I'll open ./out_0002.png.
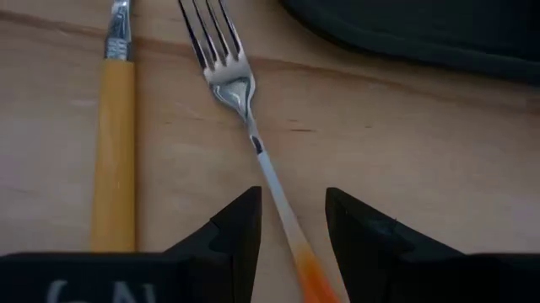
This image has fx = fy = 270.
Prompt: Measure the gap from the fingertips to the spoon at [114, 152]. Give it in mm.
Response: roughly 78 millimeters

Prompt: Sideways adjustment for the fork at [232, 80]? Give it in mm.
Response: left 28 millimeters

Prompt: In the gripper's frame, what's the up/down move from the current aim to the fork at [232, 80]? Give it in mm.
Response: up 45 millimeters

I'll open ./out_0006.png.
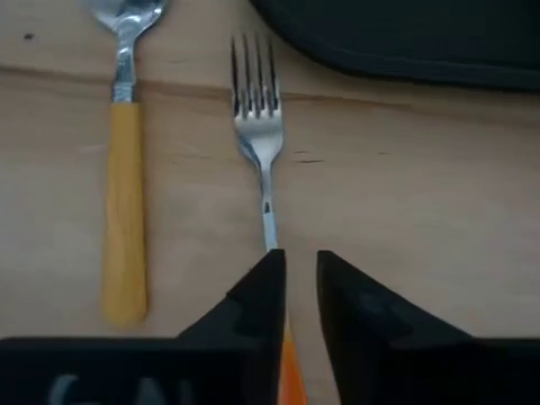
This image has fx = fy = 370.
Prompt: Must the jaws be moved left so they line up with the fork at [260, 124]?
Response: yes

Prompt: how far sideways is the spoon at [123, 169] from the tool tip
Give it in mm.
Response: left 72 millimeters

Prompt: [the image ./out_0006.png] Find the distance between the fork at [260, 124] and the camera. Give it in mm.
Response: roughly 161 millimeters

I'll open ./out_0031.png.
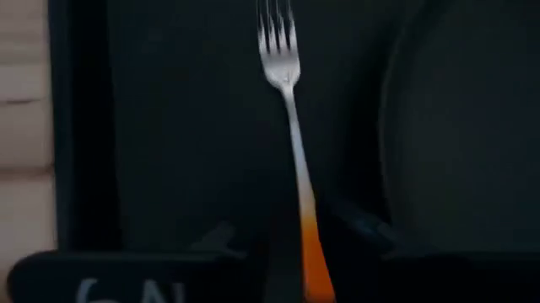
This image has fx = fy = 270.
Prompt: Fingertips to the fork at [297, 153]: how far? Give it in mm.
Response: roughly 49 millimeters

